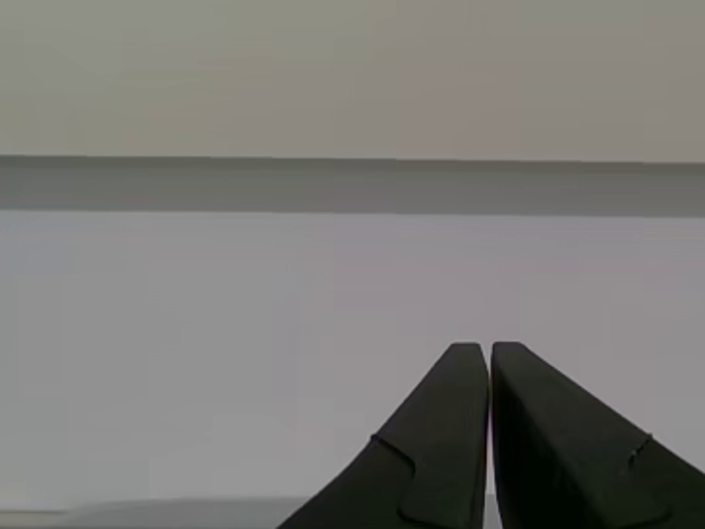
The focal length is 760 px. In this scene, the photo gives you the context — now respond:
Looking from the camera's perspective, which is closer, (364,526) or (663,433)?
(364,526)

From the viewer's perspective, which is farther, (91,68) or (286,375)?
(286,375)

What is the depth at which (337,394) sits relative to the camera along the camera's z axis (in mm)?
569

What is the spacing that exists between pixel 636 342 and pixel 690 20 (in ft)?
0.77

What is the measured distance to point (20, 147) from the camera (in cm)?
46.5

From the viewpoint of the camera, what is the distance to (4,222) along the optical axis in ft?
1.75

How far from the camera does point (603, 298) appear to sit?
534mm

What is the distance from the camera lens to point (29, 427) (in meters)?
0.59

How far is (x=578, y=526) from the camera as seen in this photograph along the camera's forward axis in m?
0.06

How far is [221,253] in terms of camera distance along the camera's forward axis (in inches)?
21.04

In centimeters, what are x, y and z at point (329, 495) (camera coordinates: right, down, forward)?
(-0.2, 1.9, 6.2)

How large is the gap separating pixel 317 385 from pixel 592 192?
242 millimetres

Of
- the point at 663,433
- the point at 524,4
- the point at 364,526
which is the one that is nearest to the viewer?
the point at 364,526

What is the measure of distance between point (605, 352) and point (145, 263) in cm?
33.6

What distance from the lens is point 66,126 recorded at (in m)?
0.46

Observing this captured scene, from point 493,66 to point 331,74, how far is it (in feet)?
0.31

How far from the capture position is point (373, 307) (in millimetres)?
545

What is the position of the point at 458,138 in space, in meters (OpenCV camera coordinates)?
(0.064, -0.076, 0.450)

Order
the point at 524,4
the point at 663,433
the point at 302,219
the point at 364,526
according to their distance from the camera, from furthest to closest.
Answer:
1. the point at 663,433
2. the point at 302,219
3. the point at 524,4
4. the point at 364,526

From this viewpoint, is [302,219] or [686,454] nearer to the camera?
[302,219]

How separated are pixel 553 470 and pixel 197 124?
411 mm

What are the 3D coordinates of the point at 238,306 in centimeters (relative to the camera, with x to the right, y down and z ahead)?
(-8.0, 2.9, 54.9)

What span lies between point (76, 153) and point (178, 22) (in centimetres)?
10.2
